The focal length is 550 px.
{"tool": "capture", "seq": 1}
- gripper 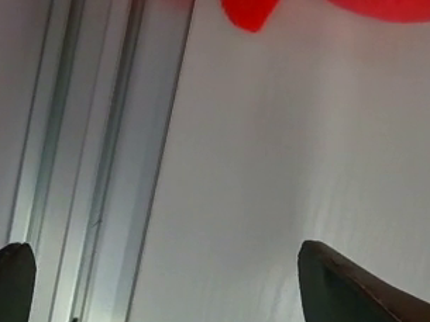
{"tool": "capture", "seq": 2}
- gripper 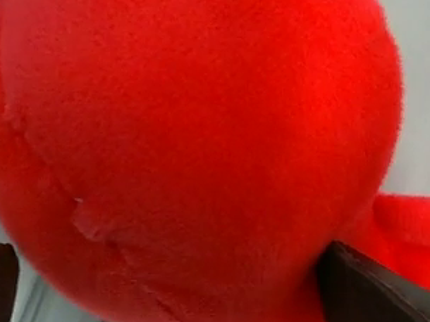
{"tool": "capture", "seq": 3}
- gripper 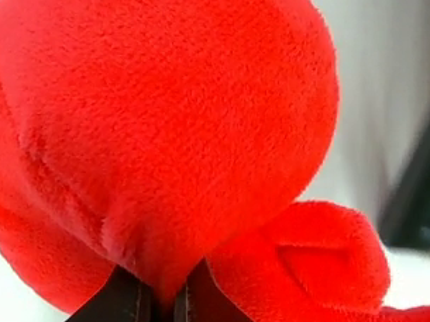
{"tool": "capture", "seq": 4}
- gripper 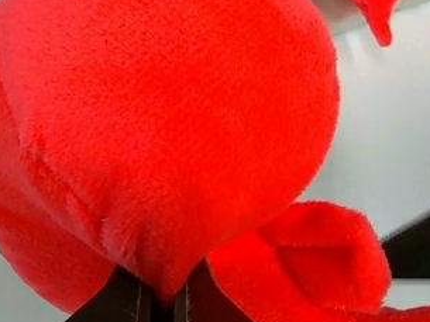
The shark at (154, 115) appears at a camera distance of 10.6 centimeters.
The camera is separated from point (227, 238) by 11.8 centimeters.
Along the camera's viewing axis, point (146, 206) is 10.3 centimeters out.
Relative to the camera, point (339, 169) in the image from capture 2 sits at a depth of 11.8 centimeters.
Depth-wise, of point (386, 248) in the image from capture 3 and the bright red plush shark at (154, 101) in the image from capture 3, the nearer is the bright red plush shark at (154, 101) in the image from capture 3.
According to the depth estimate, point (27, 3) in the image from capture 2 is 11.2 centimeters from the camera.
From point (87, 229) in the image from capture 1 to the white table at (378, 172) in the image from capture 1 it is 13.6 centimeters.
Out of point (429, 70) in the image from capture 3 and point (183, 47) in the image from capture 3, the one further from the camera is point (429, 70) in the image from capture 3.
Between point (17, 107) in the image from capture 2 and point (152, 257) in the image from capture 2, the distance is 4.1 centimeters.
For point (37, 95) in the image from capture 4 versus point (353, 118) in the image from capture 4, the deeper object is point (353, 118) in the image from capture 4.
